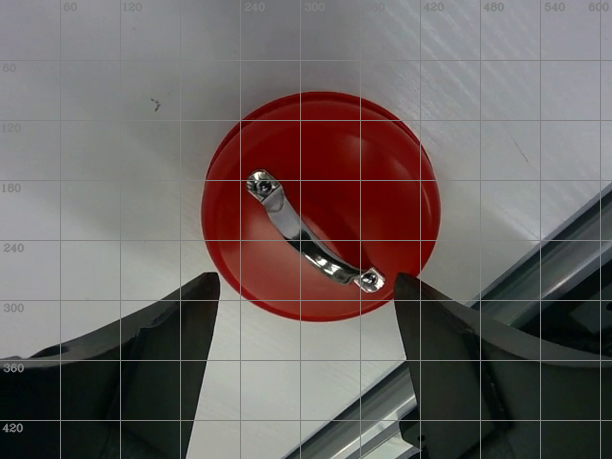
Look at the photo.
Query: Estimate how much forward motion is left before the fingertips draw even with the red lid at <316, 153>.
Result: About 36 millimeters along the axis.
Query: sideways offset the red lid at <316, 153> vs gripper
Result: About 4 millimeters to the right.
